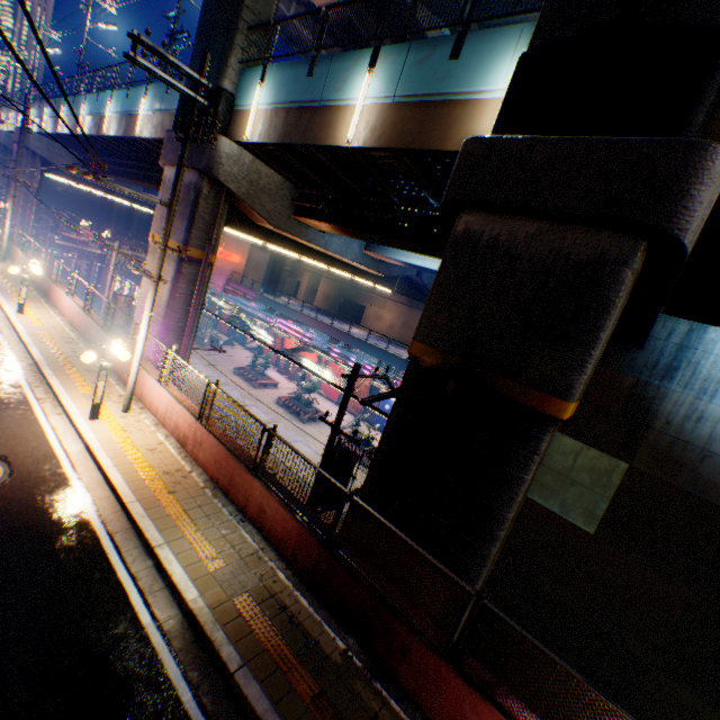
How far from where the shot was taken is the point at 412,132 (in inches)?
349

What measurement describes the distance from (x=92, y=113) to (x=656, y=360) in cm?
3334

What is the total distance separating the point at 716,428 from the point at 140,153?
33002mm

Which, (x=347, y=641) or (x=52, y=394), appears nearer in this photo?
(x=347, y=641)

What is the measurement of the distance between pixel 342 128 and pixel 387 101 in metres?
1.51

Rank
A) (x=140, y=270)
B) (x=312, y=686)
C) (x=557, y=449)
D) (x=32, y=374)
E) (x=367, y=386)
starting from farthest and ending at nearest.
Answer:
(x=367, y=386), (x=557, y=449), (x=32, y=374), (x=140, y=270), (x=312, y=686)

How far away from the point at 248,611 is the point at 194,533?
80.6 inches

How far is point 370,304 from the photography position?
199 ft

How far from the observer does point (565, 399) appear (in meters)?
6.09

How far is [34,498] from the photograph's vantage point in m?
7.14

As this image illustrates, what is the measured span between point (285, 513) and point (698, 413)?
1369 cm

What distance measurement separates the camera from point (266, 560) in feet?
24.0

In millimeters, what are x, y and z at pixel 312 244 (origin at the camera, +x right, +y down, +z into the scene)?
(-2364, -5701, 17797)

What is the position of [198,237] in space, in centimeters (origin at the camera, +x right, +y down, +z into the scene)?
(-634, -479, 1414)

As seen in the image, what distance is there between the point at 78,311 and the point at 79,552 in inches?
522

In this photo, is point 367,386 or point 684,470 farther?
point 367,386

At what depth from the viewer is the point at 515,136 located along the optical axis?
6.57 metres

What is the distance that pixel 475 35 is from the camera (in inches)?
314

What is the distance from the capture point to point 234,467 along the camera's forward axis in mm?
8609

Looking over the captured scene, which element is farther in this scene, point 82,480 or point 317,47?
point 317,47

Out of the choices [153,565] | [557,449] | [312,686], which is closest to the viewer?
[312,686]

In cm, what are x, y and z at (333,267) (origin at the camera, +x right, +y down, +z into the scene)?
(-158, -553, 2145)

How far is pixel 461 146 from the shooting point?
7.37 meters
